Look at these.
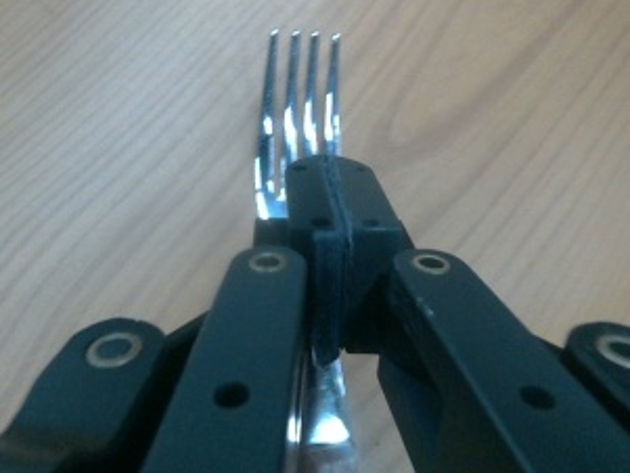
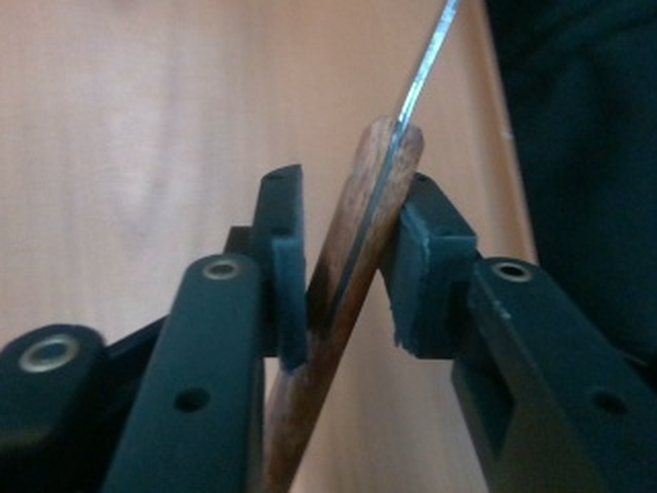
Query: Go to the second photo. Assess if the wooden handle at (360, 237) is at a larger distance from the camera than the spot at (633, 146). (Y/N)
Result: N
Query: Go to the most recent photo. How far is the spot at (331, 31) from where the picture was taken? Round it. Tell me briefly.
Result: Estimated at 0.18 metres.
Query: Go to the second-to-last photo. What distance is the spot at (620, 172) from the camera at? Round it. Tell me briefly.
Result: 0.16 metres, roughly.
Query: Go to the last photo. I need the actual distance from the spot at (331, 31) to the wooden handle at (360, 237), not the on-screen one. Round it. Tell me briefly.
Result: Best guess: 0.13 metres.
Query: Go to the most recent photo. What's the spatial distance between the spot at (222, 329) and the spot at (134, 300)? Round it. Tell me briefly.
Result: Close to 0.12 metres.
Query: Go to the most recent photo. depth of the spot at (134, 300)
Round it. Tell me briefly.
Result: Roughly 0.16 metres.
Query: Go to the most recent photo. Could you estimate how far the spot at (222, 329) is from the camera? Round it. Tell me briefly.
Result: It's 0.06 metres away.
